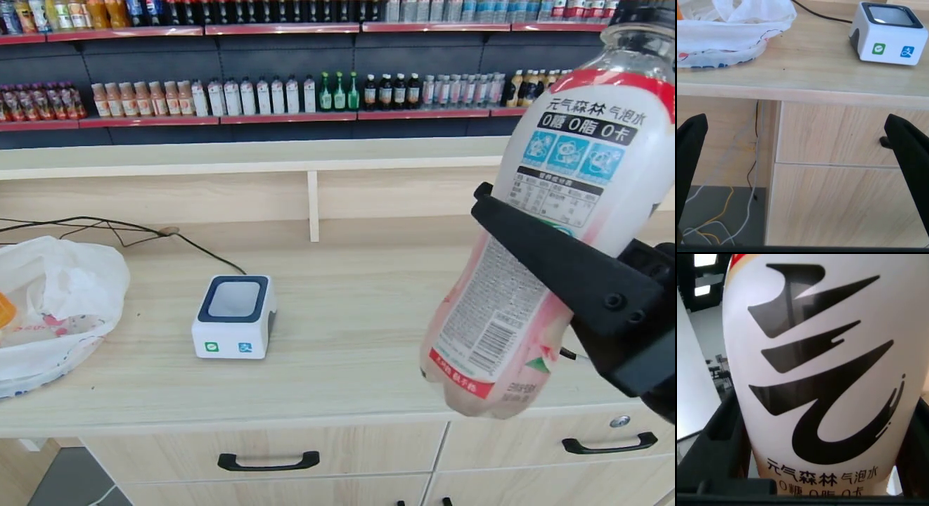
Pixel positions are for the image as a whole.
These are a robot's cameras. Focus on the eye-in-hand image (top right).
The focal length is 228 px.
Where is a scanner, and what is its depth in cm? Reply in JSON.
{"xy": [888, 31], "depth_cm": 33.6}
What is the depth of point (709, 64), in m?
0.305
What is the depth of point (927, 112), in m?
0.323
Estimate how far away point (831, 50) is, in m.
0.389
